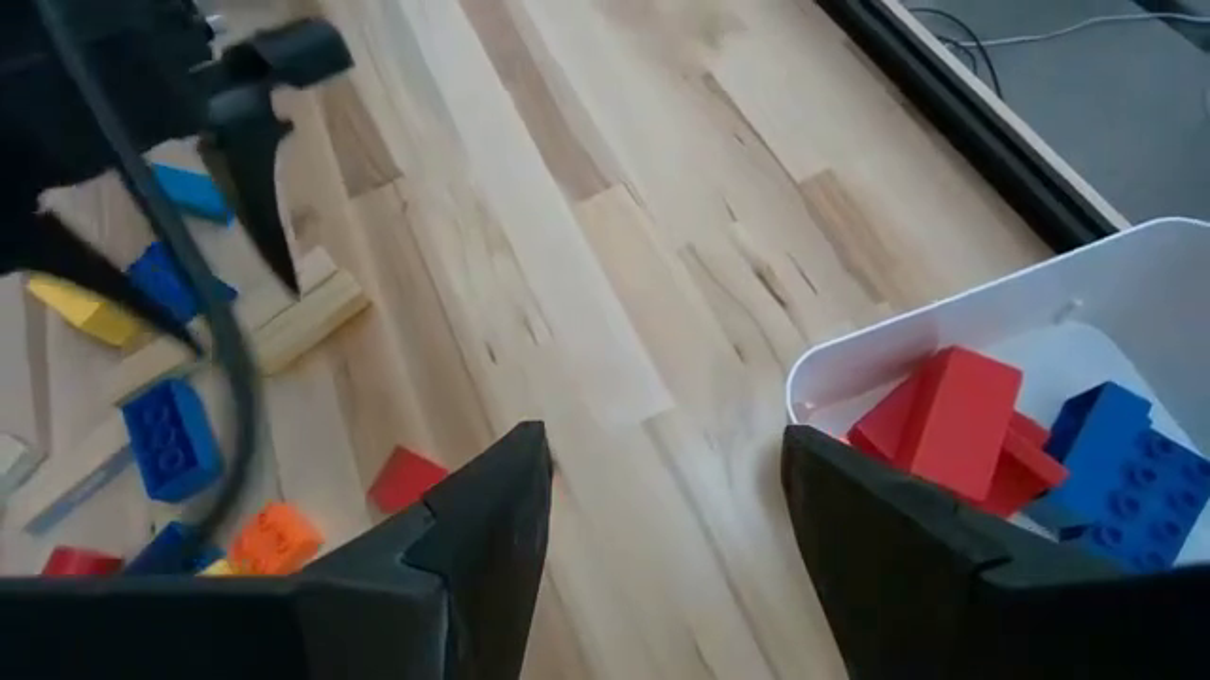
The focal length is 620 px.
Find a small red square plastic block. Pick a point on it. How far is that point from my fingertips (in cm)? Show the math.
Where the fingertips would meet: at (672, 448), depth ≈ 10.9 cm
Small red square plastic block: at (409, 475), depth ≈ 33.4 cm
Forward = object depth - fingertip depth = 33.4 - 10.9 = 22.5 cm
Right of the fingertips ≈ -12.2 cm
Down from the fingertips ≈ 5.3 cm
Straight-line distance = √(forward² + right² + down²) = √(22.5² + (-12.2)² + 5.3²) = 26.1 cm
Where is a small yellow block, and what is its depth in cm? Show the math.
Location: (103, 329)
Edges: (30, 283), (134, 335)
Size in pixels = √((134 - 30)² + (335 - 283)²) = 116 px
Physical size ≈ 7.1 cm
Distance = focal length × physical size / size in pixels = 620 × 7.1 / 116 = 37.9 cm
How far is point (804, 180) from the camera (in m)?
0.378
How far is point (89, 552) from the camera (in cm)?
33.0
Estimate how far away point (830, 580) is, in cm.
9.0
